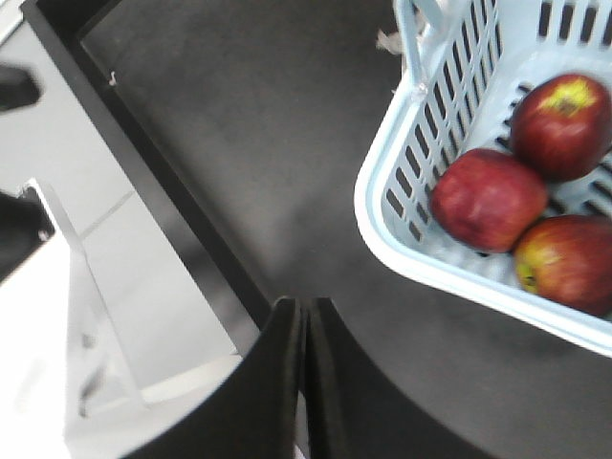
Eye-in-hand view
For this image, determine the depth of the spot at (380, 71). Roughly is fine. Write numbers in words. -> fifty-one centimetres
For this image, determine the depth of the spot at (511, 132). Roughly is fine. Write numbers in words. -> thirty-six centimetres
For this image, determine the depth of the spot at (283, 400). Roughly is fine. Write numbers in words. -> seven centimetres
For this image, determine the depth of the spot at (292, 386). Roughly is fine. Write numbers in words. -> eight centimetres
